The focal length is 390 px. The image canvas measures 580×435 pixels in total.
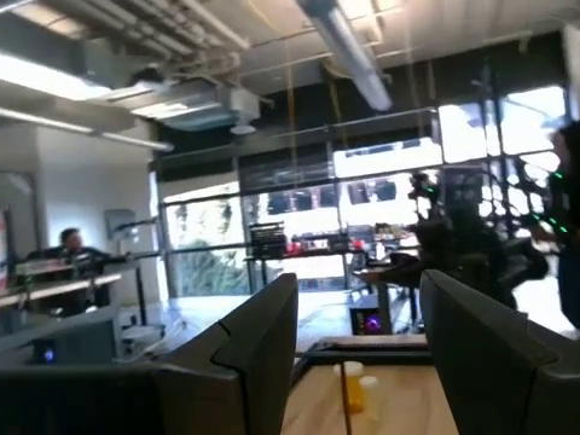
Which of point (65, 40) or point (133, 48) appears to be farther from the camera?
point (133, 48)

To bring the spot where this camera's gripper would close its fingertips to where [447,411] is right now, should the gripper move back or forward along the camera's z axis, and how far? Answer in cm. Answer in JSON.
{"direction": "forward", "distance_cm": 43.6}

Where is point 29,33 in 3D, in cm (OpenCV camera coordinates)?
(-198.2, -140.9, 315.2)

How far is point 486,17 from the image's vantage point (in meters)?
3.672

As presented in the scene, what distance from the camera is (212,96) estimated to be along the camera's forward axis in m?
4.142

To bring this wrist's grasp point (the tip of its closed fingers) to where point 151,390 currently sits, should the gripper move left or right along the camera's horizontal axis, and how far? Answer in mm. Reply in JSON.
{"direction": "left", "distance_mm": 32}

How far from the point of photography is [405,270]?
1.993ft

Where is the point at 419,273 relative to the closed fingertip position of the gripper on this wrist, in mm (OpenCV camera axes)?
(186, 68, 491)

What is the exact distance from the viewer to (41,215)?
13.180ft

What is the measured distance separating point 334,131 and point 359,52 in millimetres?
1138

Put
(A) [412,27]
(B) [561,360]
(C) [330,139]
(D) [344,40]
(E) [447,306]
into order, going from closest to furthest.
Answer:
(B) [561,360]
(E) [447,306]
(D) [344,40]
(A) [412,27]
(C) [330,139]

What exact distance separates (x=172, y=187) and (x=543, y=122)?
4.375 m

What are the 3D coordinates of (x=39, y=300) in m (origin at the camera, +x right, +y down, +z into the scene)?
(-1.770, 0.588, 2.901)

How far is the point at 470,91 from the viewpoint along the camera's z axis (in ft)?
13.506

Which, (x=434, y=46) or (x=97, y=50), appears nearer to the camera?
(x=97, y=50)

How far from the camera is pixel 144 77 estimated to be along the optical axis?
3823mm

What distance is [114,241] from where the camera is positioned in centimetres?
437.1

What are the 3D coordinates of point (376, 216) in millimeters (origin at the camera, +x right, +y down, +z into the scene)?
(939, -6, 4172)

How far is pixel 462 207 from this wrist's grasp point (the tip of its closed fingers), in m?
0.628

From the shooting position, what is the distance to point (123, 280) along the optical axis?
4287mm

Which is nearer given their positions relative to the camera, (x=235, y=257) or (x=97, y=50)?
(x=97, y=50)

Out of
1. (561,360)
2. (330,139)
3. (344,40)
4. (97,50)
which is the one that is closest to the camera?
(561,360)

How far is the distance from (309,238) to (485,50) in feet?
9.262

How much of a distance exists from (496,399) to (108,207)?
494.6cm

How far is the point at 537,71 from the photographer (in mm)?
4001

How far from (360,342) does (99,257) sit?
3.594 metres

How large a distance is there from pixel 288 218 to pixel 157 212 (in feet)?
5.645
